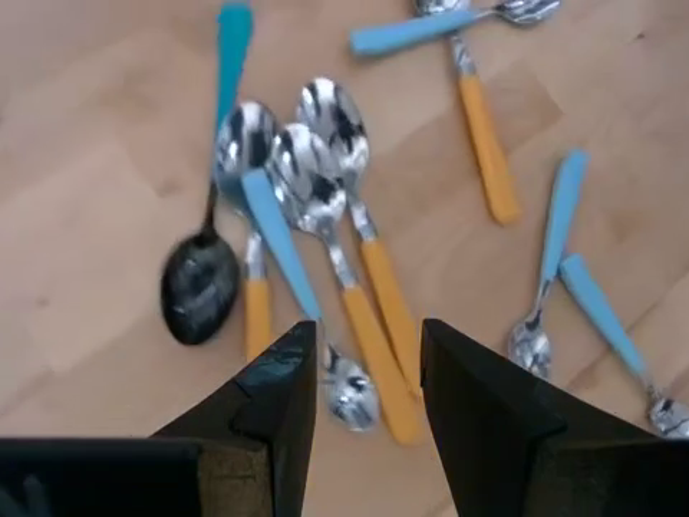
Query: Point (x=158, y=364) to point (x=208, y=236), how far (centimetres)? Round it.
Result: About 8 cm.
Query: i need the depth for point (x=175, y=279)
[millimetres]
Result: About 241 mm.
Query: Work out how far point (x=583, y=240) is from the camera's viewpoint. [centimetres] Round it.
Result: About 32 cm.
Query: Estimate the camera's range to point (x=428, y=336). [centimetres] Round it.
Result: About 10 cm.
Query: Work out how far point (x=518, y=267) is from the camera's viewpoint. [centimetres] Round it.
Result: About 30 cm.
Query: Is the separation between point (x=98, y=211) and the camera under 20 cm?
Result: No.
